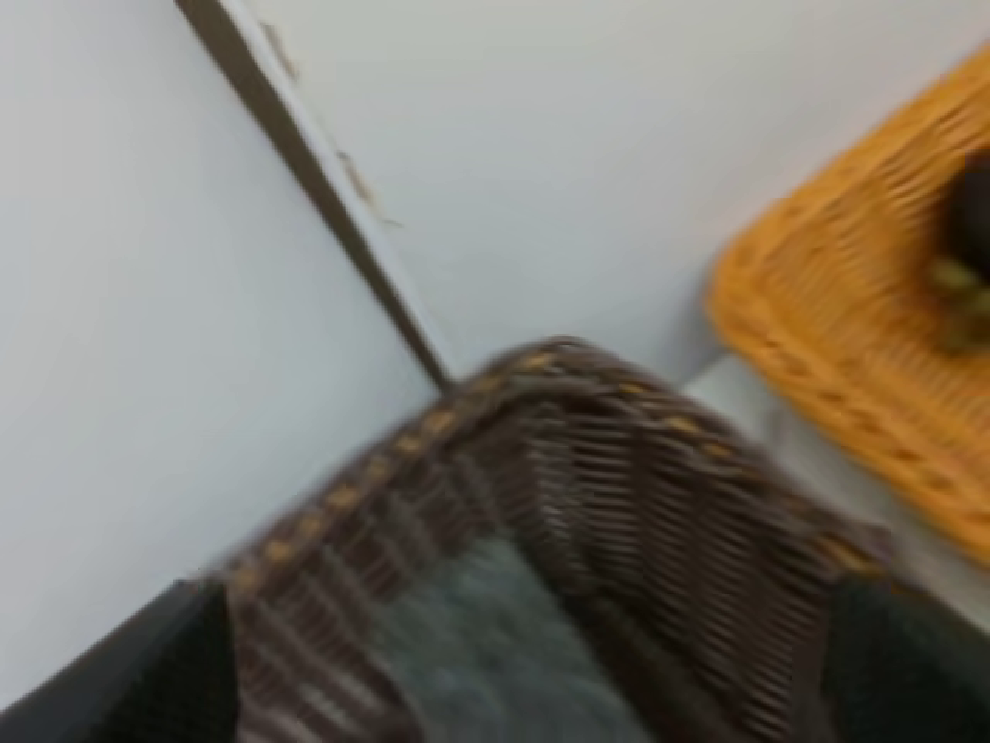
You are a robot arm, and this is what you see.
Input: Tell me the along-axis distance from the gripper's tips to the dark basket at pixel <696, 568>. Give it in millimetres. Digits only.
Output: 132
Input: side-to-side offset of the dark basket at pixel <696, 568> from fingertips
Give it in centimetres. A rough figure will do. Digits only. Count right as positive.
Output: +5
